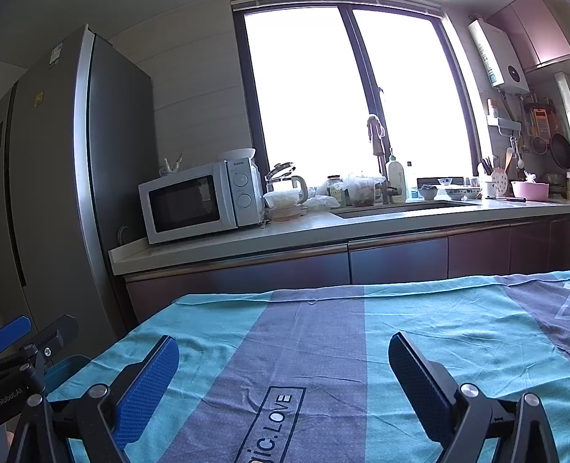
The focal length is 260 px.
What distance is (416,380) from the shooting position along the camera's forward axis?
0.07m

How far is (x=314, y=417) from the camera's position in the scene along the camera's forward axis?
181 millimetres

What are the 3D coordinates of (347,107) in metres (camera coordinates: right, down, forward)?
(0.342, -0.693, 1.294)

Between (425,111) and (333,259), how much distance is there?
1253 mm

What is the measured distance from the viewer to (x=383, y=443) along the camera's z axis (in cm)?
13.7

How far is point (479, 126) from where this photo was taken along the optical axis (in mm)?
1244

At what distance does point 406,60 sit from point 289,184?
1.16 metres

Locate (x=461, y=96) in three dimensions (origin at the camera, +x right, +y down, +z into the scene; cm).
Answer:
(116.5, -95.5, 126.9)

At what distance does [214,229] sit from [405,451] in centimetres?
84.6

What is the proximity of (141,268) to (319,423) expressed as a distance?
717mm

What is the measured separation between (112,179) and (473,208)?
1288 mm

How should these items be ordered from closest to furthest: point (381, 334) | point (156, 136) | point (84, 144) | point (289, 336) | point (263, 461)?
point (263, 461) < point (381, 334) < point (289, 336) < point (84, 144) < point (156, 136)

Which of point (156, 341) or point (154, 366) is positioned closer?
point (154, 366)

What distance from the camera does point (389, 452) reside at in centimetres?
12.7

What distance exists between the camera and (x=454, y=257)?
702 millimetres

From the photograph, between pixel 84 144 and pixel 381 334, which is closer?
pixel 381 334

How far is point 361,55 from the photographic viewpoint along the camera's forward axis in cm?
123.7

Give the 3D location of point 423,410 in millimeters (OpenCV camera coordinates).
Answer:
(49, 60, 64)

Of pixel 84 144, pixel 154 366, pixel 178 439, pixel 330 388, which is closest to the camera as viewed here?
pixel 154 366

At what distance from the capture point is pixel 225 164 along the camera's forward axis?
0.86m

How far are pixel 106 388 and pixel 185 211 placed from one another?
0.89 m

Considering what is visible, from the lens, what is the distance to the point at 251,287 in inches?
28.11
